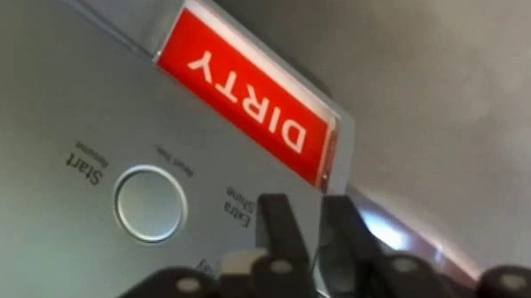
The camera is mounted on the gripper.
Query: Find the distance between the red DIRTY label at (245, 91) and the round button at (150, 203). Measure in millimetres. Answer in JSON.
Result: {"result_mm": 72}
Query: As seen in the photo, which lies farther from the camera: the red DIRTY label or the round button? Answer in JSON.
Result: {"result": "red DIRTY label"}
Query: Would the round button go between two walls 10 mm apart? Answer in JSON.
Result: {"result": false}
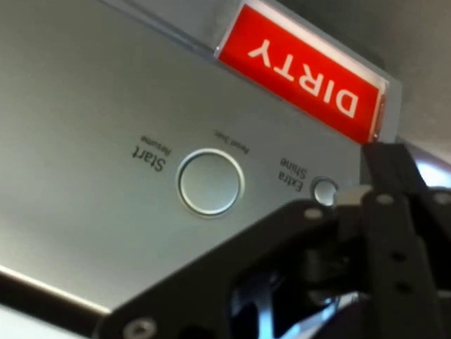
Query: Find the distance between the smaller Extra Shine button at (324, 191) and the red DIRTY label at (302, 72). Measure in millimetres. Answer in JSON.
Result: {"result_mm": 56}
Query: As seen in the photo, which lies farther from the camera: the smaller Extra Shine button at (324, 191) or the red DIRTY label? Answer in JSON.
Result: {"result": "red DIRTY label"}
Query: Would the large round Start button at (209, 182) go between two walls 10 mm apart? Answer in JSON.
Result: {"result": false}
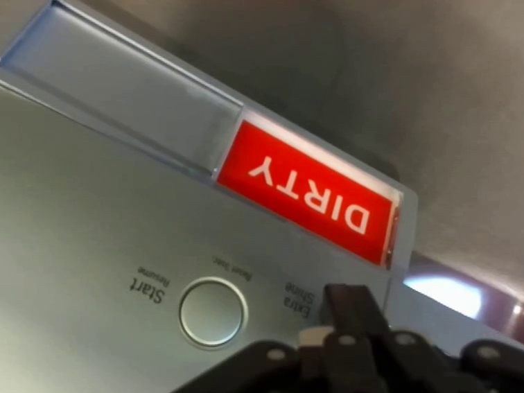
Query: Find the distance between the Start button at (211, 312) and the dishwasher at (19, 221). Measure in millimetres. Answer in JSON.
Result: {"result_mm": 65}
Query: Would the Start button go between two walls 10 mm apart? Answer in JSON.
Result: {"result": false}
